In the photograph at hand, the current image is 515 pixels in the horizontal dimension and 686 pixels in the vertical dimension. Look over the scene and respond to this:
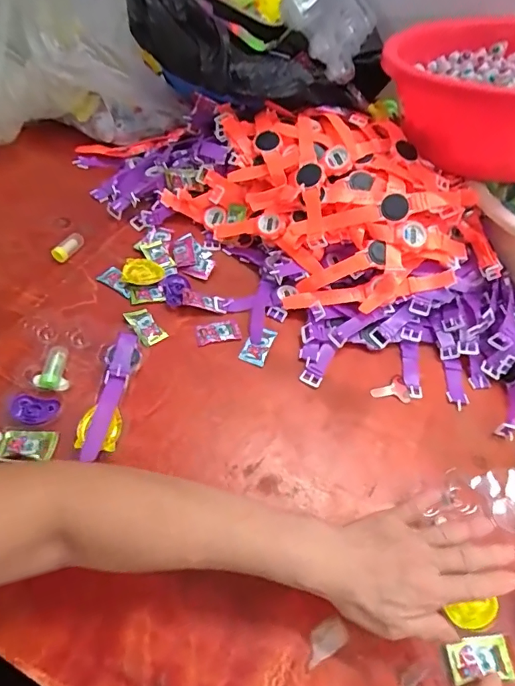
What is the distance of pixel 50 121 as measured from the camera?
0.73m

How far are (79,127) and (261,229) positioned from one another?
38.3cm

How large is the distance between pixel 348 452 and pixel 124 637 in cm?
26.3

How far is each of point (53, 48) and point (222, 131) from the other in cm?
26.9

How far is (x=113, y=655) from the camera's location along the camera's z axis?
0.35m

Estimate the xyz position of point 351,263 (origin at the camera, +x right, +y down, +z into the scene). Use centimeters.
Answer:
(11.2, -9.6, 52.7)

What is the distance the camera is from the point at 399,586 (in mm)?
331

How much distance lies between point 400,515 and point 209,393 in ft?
0.75

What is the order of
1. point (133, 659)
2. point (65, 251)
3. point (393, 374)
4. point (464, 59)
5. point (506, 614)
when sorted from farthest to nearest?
point (464, 59) > point (65, 251) > point (393, 374) > point (506, 614) > point (133, 659)

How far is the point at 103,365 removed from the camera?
484 millimetres

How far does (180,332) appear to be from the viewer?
1.754ft

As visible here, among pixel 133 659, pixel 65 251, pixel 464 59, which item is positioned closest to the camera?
pixel 133 659

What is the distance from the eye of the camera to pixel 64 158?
0.71 m

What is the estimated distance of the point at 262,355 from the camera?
52.5cm

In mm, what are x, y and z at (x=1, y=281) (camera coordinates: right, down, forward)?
(-324, -78, 558)

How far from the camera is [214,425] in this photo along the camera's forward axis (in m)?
0.47

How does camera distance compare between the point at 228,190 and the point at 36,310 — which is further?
the point at 228,190

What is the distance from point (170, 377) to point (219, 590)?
0.22 meters

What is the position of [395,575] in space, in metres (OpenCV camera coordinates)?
(0.105, 0.176, 0.334)

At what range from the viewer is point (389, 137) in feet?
1.86

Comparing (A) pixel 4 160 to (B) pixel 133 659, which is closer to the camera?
(B) pixel 133 659

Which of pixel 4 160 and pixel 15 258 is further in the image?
pixel 4 160

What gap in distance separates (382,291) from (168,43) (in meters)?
0.41
